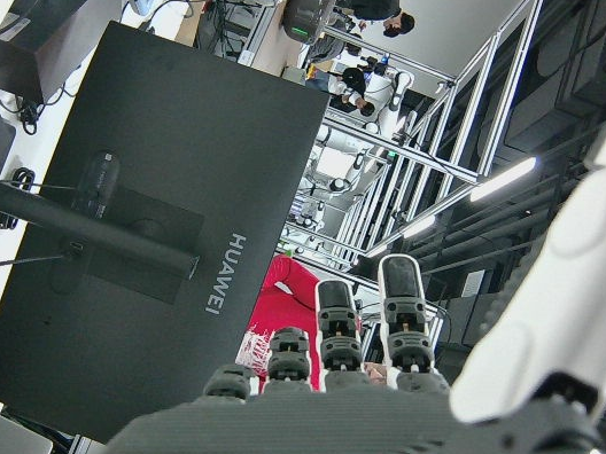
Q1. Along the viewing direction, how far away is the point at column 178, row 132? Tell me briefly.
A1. Roughly 0.692 metres from the viewpoint.

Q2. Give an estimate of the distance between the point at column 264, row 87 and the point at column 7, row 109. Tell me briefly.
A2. 0.357 metres or so.

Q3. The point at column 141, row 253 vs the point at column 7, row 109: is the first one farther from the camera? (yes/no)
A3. no

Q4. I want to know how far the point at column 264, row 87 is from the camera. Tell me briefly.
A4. Approximately 0.701 metres.

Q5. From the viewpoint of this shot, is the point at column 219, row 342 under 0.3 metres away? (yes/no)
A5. no

